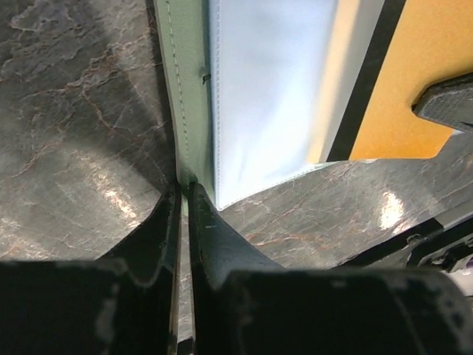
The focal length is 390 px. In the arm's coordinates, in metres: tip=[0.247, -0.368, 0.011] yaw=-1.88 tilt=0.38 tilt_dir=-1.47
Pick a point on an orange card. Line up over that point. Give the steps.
Orange card: at (464, 43)
Spot straight below the gripper: (183, 186)
Offset right in the picture: about 0.084 m
Offset up in the picture: about 0.058 m
Picture right, in the arm's axes = (cos(yaw), sin(yaw)) = (cos(-1.88), sin(-1.88)) = (-0.304, -0.953)
Picture up, in the arm's axes = (-sin(yaw), cos(yaw)) = (0.953, -0.304)
Move = offset right * picture right + offset up * picture up = 0.084 * (-0.304, -0.953) + 0.058 * (0.953, -0.304) = (0.030, -0.098) m
Goal = tip + move = (0.247, -0.368) + (0.030, -0.098) = (0.277, -0.466) m
Distance to move = sqrt(0.030^2 + (-0.098)^2) = 0.102 m
Lined up to begin with (within 0.02 m)? 0.102 >= 0.02, so no
